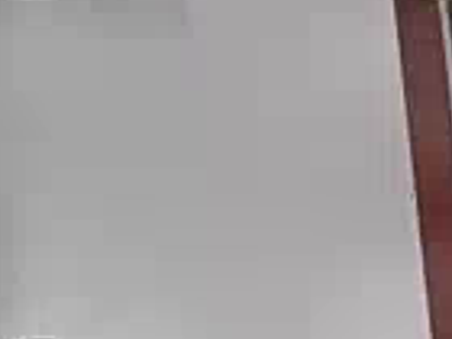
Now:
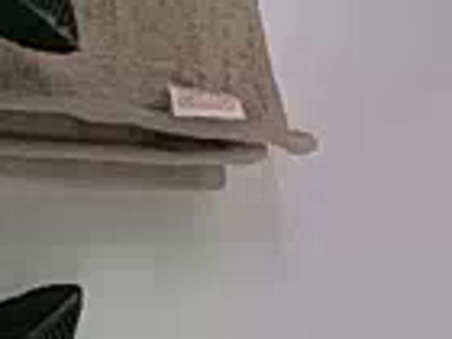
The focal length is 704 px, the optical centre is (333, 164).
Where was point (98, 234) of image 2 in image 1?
[45, 5]
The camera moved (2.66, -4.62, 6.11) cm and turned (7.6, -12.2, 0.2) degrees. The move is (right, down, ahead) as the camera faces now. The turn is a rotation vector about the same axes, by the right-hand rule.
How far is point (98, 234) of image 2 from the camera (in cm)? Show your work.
Match in image 1: (45, 5)
Lens distortion: small
With the camera's turn undone = (45, 5) rotated by (-7.6, 12.2, -0.2) degrees = (212, 108)
Shift in y = 108 - 234 = -126 px
Pixels from centre = 108 - 164 = -56 px
Depth = (focal length * move down - pixels from centre * move ahead) / shift = (704 * (-4.62) - (-56) * 6.11) / (-126) = (-3252.48 - (-342.16)) / (-126) = -2910.32 / (-126) = 23.1 cm
